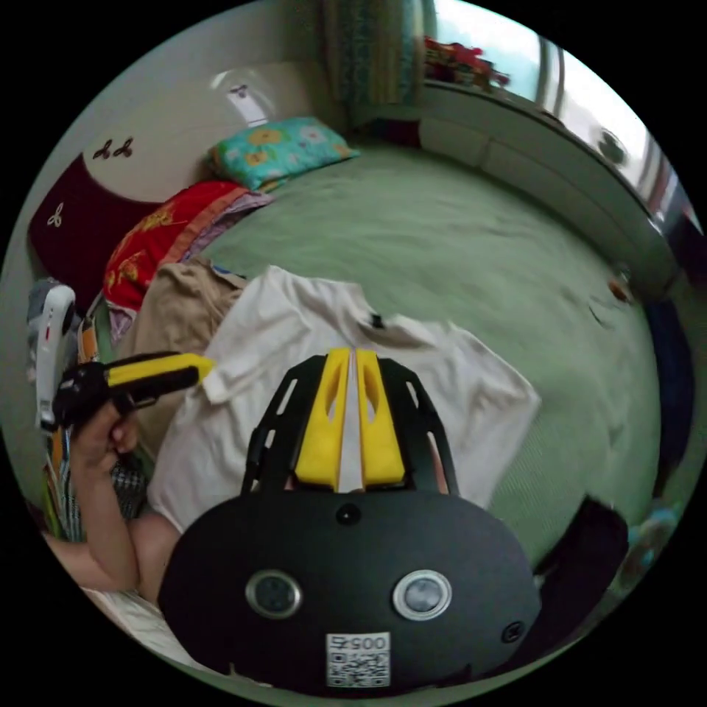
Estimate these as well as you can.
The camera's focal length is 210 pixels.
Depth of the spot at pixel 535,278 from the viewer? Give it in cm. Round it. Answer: The depth is 37 cm.
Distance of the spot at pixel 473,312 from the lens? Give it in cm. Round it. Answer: 32 cm, roughly.
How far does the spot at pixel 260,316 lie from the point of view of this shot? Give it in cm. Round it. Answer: Estimated at 30 cm.
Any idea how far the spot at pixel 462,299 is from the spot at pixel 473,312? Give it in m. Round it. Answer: My estimate is 0.03 m.
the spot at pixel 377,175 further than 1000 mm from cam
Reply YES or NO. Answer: NO
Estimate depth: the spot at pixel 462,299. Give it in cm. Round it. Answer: Around 33 cm.
